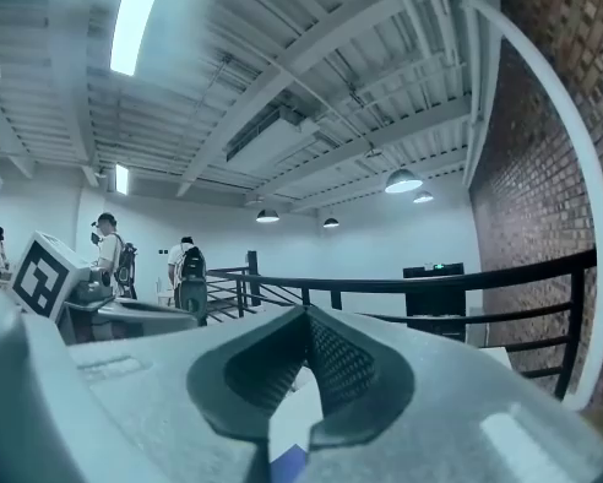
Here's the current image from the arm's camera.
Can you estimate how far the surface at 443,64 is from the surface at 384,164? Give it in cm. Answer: Around 287.6 centimeters.
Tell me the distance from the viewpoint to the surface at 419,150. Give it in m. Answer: Roughly 3.239 meters.
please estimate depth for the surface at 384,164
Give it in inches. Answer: Maybe 155.3 inches.
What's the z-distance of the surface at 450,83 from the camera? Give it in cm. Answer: About 142.5 centimeters.
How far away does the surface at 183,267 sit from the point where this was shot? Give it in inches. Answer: 74.4 inches, roughly.
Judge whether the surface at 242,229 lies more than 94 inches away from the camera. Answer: yes
